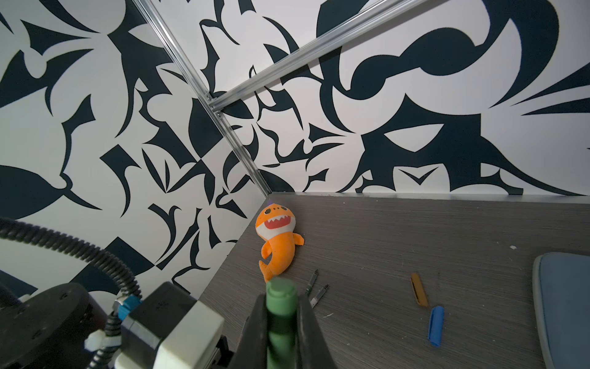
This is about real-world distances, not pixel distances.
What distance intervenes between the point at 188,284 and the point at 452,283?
2.426ft

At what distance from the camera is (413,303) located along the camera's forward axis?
1.255 feet

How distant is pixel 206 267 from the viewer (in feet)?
2.514

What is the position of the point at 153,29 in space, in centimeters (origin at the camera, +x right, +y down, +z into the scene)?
(-39.6, -45.5, 63.8)

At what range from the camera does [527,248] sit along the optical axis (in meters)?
0.360

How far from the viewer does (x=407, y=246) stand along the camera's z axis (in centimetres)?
46.2

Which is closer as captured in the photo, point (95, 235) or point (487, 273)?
point (487, 273)

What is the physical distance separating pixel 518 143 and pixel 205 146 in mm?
823

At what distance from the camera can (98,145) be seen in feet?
1.790

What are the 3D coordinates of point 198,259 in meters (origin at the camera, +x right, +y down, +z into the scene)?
(-0.299, 0.247, 0.745)

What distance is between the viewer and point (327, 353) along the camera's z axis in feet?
0.201

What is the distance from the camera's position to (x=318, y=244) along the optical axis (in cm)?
58.7

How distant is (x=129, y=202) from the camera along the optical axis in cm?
59.6

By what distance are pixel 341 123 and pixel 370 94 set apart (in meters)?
0.103

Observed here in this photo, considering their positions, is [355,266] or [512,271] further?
[355,266]

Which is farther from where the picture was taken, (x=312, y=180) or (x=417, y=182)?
(x=312, y=180)

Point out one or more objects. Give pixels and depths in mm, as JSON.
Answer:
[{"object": "green cap", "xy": [280, 292], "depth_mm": 80}]

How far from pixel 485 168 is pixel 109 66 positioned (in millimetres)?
956
